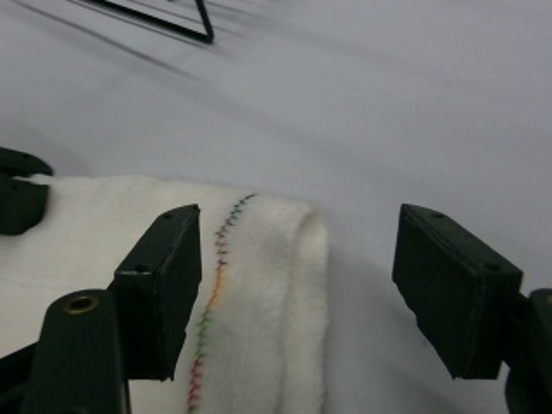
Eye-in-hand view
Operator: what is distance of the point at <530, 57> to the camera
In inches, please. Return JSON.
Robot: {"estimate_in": 6.8}
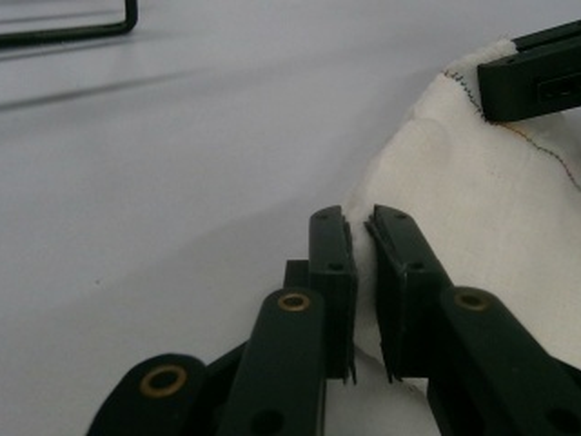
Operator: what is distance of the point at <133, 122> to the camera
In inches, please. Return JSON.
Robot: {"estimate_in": 5.3}
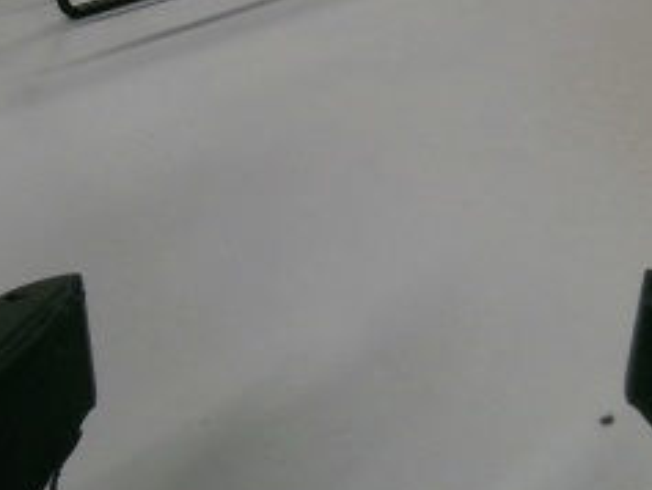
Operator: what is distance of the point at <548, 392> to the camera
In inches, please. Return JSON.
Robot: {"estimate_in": 5.9}
